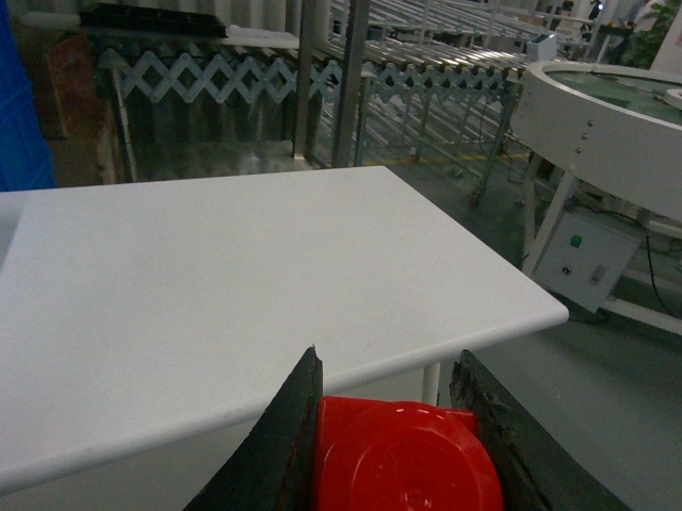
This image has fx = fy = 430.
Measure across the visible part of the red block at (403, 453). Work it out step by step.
Physical size ≈ 3.1 cm
Edges: (314, 453), (487, 453)
Size in pixels = 487 - 314 = 173 px
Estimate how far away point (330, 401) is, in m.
0.084
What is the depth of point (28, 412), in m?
0.350
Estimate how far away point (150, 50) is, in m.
1.440
